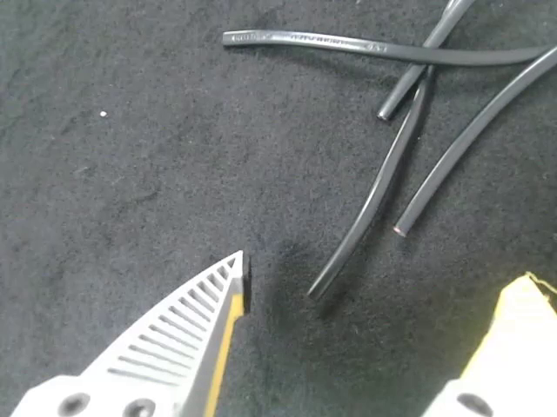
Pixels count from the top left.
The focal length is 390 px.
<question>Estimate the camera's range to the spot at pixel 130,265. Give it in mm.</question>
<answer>It's roughly 159mm from the lens.</answer>
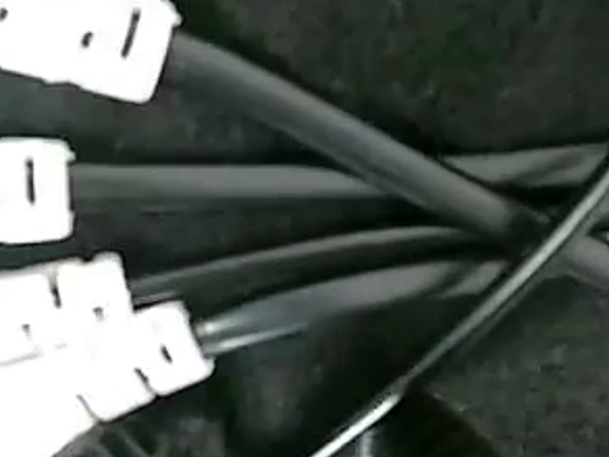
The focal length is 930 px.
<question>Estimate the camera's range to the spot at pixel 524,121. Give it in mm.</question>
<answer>It's roughly 94mm from the lens.</answer>
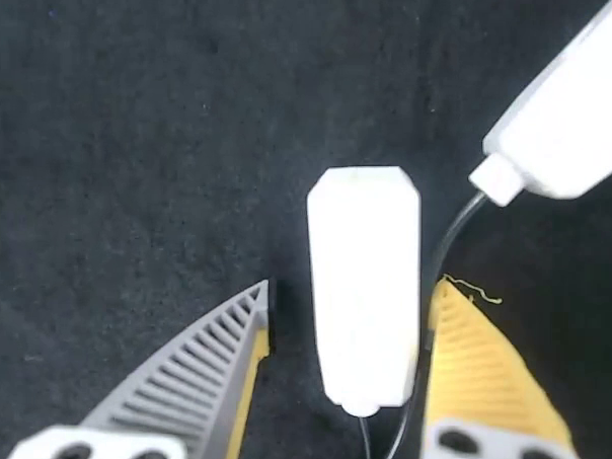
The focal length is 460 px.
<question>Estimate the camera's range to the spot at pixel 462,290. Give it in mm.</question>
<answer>It's roughly 136mm from the lens.</answer>
